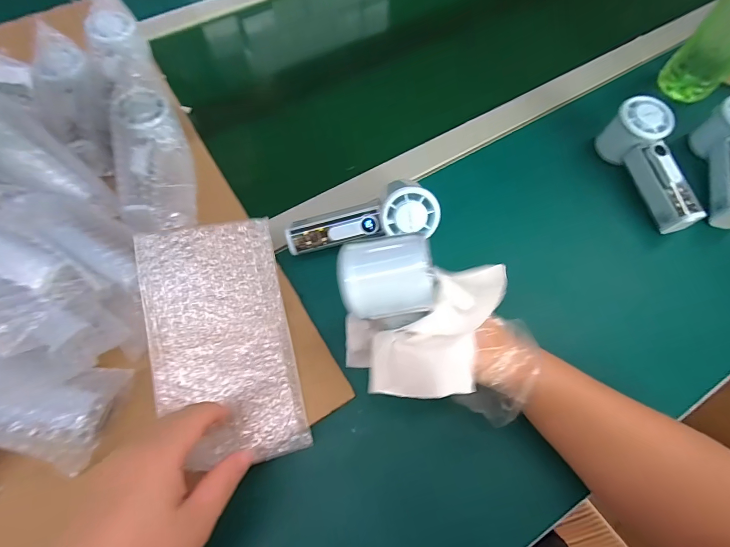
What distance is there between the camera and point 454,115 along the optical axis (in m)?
1.416

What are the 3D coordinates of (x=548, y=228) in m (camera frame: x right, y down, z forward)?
(0.256, -0.063, 0.528)

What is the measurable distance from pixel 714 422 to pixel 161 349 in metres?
0.938

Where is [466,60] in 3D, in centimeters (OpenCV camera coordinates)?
(35.2, -74.1, 131.3)

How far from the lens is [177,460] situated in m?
0.239

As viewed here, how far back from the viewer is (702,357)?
1.456ft

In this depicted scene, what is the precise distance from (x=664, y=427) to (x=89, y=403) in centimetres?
44.2

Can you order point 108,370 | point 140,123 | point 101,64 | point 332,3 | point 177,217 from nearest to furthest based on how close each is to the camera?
point 108,370, point 177,217, point 140,123, point 101,64, point 332,3

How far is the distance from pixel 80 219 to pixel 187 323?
16.0 cm

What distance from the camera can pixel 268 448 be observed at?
31.4 cm

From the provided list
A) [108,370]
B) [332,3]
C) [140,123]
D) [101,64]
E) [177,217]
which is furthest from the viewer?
[332,3]

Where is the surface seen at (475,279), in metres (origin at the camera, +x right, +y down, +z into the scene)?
(0.081, 0.004, 0.277)

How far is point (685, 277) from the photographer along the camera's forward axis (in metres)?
0.438

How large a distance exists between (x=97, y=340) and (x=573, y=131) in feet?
1.922

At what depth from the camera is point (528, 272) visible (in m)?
0.554

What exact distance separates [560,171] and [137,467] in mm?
547

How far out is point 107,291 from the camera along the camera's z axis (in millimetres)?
342

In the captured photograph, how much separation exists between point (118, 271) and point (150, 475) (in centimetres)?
19.7

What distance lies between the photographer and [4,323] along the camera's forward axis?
27.8 centimetres

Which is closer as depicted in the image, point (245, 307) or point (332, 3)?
point (245, 307)

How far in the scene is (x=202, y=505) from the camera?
0.779ft

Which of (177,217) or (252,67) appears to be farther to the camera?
(252,67)

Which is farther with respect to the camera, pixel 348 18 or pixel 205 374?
pixel 348 18
